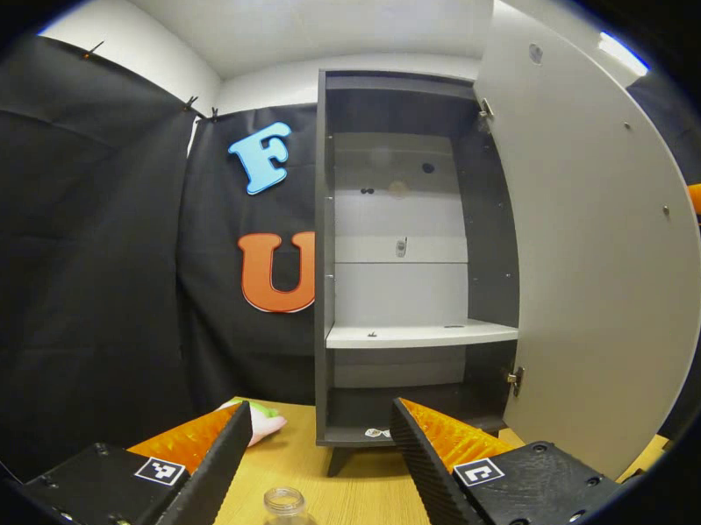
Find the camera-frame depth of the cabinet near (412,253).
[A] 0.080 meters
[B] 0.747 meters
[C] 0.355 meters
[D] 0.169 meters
[B]
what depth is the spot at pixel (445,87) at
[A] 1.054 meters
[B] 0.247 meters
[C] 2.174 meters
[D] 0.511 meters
[D]
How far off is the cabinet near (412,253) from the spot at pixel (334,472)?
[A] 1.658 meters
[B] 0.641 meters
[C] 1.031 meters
[B]
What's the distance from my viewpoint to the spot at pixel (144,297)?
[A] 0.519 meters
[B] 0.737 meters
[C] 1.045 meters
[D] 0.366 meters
[B]
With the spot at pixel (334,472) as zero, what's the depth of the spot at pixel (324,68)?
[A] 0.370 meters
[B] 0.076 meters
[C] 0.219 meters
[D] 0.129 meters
[B]
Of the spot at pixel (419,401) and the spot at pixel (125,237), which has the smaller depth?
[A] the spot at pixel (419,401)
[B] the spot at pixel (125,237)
[A]
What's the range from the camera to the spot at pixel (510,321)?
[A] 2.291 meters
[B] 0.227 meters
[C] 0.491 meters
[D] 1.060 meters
[C]
